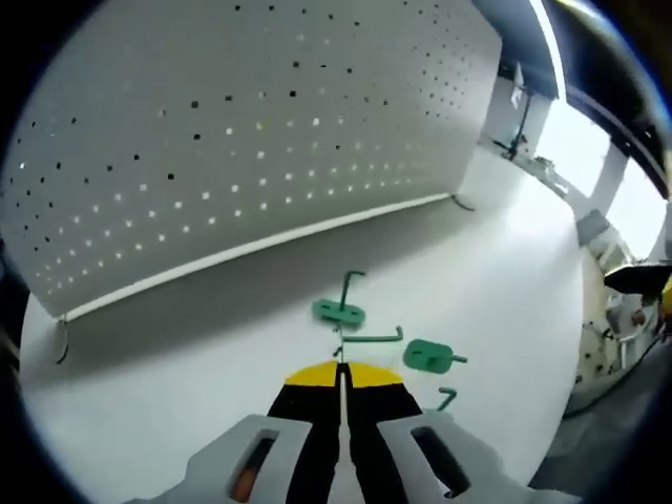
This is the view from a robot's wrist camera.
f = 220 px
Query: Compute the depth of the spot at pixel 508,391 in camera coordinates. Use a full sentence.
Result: The spot at pixel 508,391 lies at roughly 5.4 inches from the camera.
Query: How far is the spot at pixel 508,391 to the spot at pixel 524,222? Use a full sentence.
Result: The straight-line distance between the spot at pixel 508,391 and the spot at pixel 524,222 is 18.2 inches.
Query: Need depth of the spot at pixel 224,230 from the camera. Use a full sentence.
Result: The image puts the spot at pixel 224,230 at a depth of 7.6 inches.
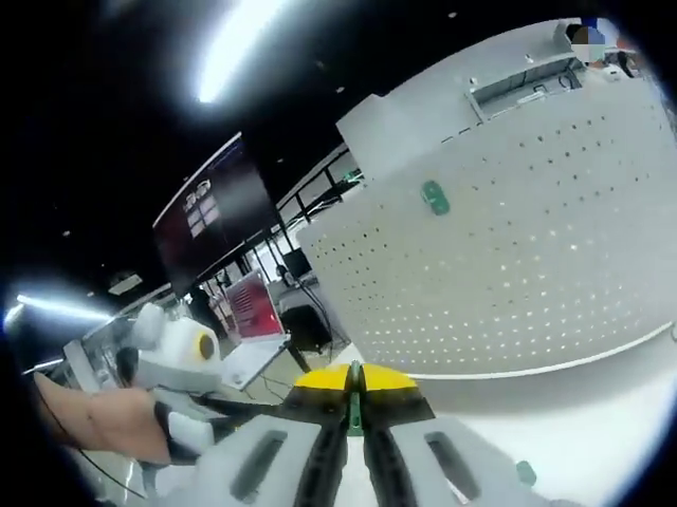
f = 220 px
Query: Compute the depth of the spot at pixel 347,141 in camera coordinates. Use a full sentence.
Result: The spot at pixel 347,141 lies at roughly 110.9 inches from the camera.
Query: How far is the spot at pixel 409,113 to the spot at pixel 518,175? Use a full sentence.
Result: The straight-line distance between the spot at pixel 409,113 and the spot at pixel 518,175 is 109.7 inches.
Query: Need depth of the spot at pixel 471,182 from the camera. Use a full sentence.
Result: The image puts the spot at pixel 471,182 at a depth of 8.8 inches.
